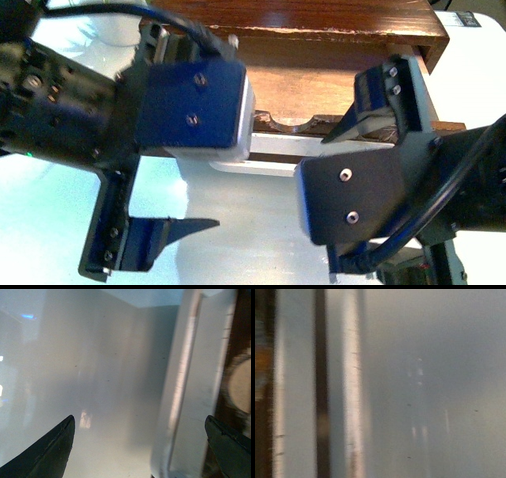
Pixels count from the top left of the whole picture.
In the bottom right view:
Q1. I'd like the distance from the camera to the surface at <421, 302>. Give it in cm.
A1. 32.7 cm

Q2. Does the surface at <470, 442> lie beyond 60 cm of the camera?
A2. no

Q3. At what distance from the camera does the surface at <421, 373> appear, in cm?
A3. 30.5 cm

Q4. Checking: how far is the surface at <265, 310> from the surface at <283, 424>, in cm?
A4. 4.8 cm

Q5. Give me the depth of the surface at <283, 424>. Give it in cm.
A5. 12.6 cm

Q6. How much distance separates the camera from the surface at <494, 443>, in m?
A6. 0.265 m

